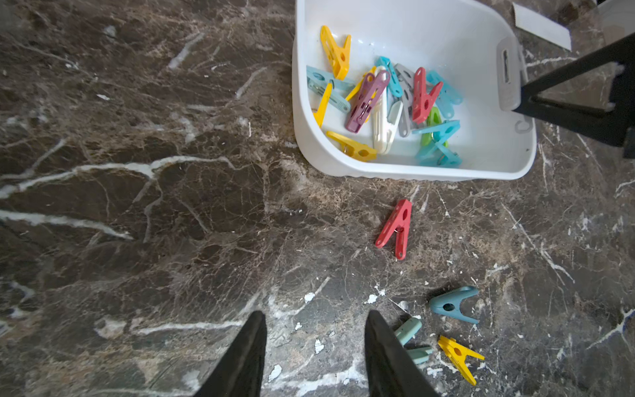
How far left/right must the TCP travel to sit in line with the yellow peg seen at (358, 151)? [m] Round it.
0.04 m to the right.
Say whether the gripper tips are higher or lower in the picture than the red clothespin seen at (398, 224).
Lower.
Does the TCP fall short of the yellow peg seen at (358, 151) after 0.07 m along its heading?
Yes.
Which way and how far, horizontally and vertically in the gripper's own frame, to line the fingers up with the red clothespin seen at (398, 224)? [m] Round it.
0.08 m to the right, 0.03 m down.
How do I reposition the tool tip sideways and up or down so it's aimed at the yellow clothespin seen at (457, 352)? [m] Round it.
0.15 m to the right, 0.14 m down.
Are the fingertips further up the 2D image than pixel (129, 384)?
Yes.
